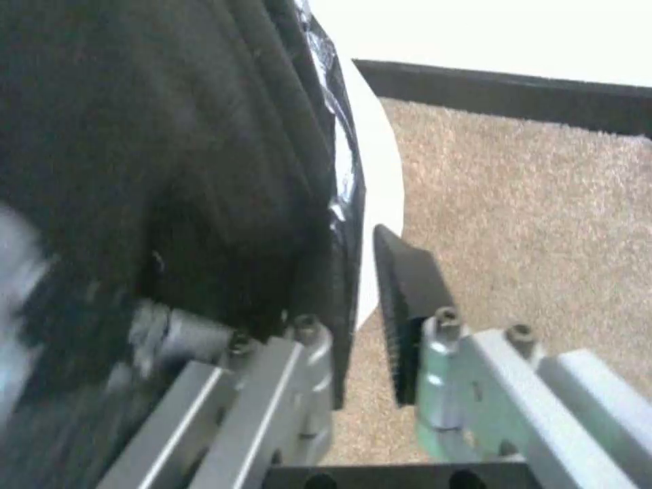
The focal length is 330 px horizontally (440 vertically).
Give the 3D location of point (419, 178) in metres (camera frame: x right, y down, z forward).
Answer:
(0.137, -0.074, 0.494)

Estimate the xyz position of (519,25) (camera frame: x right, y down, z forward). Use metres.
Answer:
(0.229, -0.197, 0.392)

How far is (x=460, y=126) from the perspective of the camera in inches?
19.89

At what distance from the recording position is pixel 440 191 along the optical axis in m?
0.483

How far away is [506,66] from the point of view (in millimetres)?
437

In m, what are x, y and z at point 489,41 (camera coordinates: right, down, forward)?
(0.207, -0.196, 0.421)

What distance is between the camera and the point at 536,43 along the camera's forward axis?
0.399m

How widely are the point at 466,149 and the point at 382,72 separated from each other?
15.9cm

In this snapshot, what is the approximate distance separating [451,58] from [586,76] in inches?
6.39

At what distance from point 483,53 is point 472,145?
0.316ft

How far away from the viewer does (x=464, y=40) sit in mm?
433

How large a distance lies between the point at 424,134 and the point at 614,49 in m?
0.230

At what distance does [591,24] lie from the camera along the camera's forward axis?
1.191 ft

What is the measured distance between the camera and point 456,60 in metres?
0.458

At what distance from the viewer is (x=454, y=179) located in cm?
48.2

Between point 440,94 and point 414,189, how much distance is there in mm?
120

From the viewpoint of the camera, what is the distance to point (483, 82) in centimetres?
46.6
